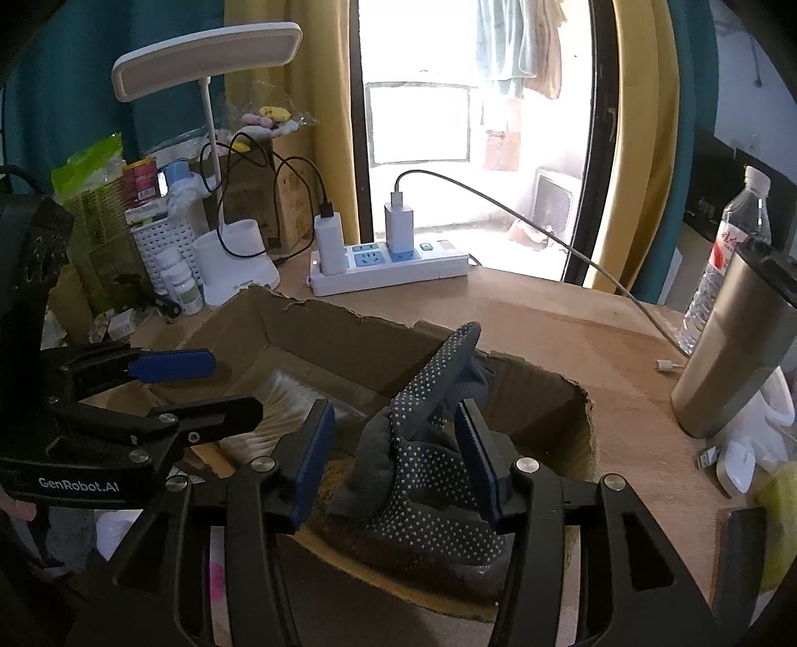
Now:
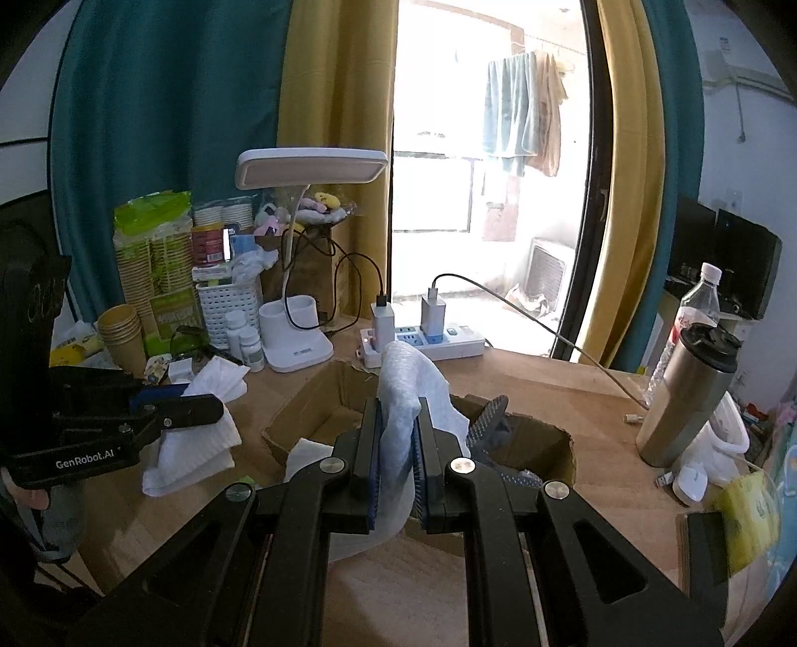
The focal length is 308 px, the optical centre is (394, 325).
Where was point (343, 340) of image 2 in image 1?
[295, 267]
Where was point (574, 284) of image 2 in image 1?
[582, 211]
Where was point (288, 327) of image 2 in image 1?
[224, 257]
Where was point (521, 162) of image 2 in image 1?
[519, 84]
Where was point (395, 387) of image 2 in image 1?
moved
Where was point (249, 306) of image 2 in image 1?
[185, 240]
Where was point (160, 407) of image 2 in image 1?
moved
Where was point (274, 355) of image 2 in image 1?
[211, 292]
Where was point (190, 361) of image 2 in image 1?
[129, 312]
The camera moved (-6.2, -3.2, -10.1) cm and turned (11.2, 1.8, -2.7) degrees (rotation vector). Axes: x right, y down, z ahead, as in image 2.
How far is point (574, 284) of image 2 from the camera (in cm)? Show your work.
In image 1: (582, 211)
Lens distortion: too large to triangulate
Depth by eye ≈ 109.8 cm
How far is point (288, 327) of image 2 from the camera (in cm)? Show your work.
In image 1: (224, 257)
Lens distortion: too large to triangulate
Depth by eye ≈ 44.2 cm
